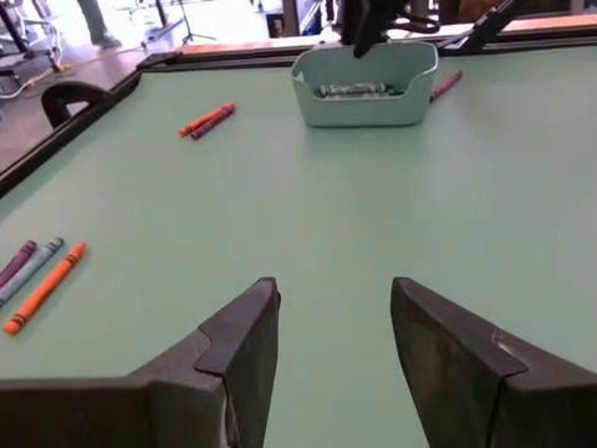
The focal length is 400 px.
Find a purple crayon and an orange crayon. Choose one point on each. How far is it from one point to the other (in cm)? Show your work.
Purple crayon: at (24, 254), depth ~ 32.4 cm
Orange crayon: at (35, 300), depth ~ 28.2 cm
Difference in the image plane ~ 4.7 cm
Depth difference = 32.4 - 28.2 = 4.2 cm
Total distance = sqrt(difference in the image plane**2 + depth difference**2) = sqrt(4.7**2 + 4.2**2) = 6.3 cm
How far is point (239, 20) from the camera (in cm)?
324.9
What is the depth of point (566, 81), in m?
0.47
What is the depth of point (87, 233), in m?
0.35
